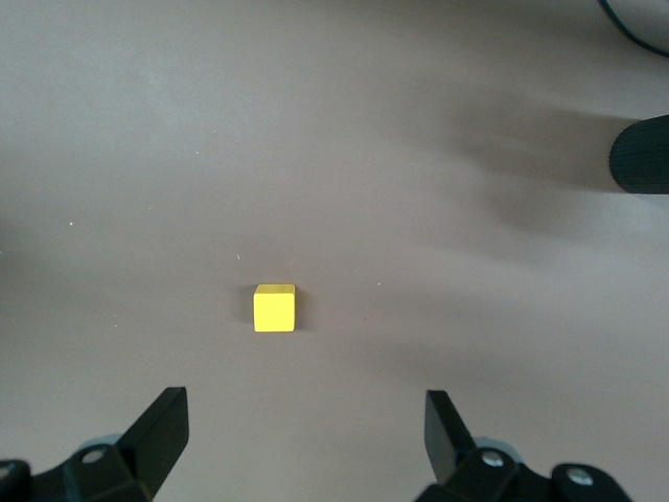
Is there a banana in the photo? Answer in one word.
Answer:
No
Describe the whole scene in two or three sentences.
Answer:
A small yellow block sits on a plain grey surface, with two black gripper fingers reaching in from the bottom corners. At the right edge there is a dark, rounded object casting a shadow, and a thin dark cable curves across the top right corner.
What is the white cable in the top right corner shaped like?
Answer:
The cable in the top right corner is dark rather than white, and it forms a curve.
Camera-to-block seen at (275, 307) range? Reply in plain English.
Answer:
The depth is 502 millimeters.
